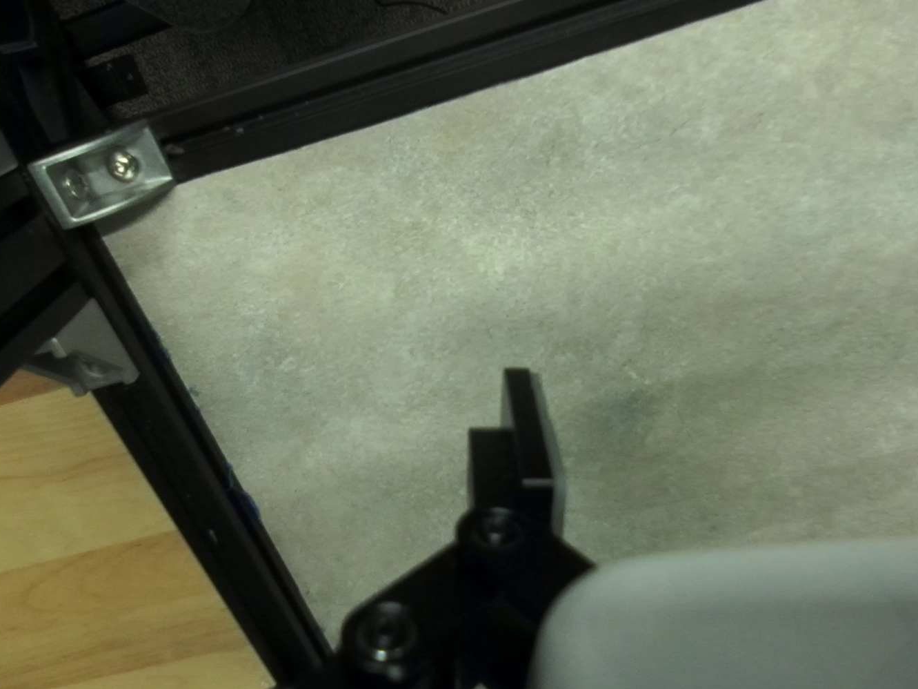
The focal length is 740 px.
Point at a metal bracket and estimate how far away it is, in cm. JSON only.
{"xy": [105, 176], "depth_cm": 21.4}
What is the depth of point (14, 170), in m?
0.198
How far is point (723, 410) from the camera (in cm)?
26.9
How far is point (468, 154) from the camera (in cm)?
22.0
